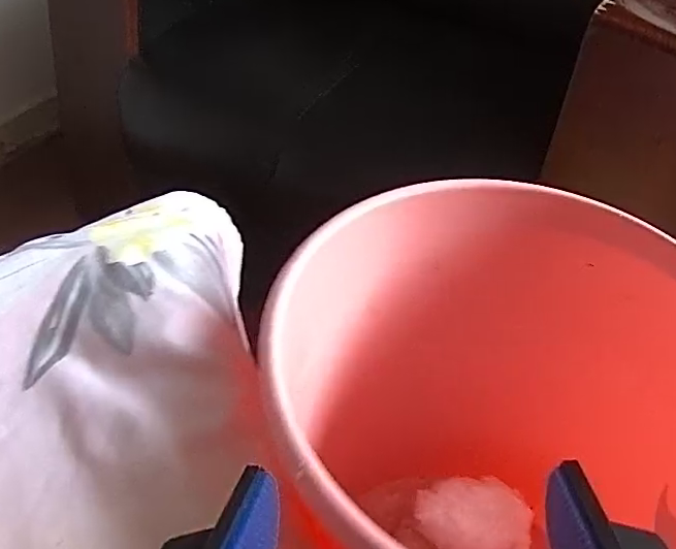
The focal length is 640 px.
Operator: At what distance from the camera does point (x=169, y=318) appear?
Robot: 0.254 meters
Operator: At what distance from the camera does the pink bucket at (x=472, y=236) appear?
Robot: 0.312 meters
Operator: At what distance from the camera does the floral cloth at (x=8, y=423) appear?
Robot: 0.224 meters
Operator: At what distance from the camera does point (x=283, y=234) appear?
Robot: 0.721 meters
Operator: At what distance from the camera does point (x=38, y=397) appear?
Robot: 0.233 meters
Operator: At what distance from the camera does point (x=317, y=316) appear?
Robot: 0.265 meters
